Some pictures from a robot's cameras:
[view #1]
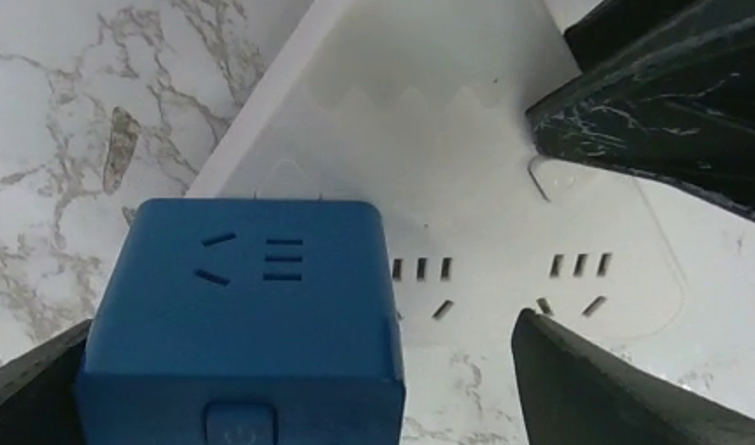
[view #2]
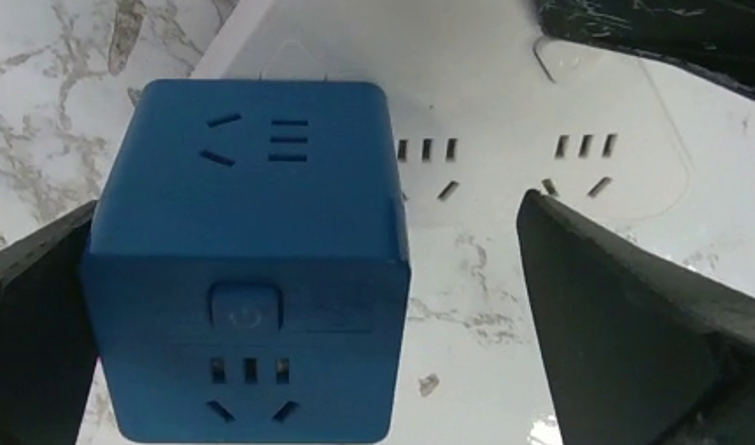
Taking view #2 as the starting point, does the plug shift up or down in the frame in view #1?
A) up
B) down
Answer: B
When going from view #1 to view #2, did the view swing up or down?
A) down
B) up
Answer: A
